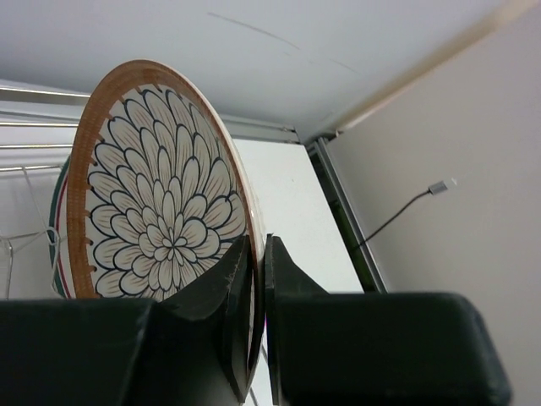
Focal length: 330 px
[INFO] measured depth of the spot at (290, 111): 711 millimetres
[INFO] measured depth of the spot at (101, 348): 31 millimetres
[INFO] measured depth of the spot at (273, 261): 108 millimetres
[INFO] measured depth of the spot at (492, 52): 659 millimetres
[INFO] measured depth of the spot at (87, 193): 238 millimetres
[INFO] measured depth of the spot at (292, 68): 566 millimetres
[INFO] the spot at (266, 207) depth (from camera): 536 millimetres
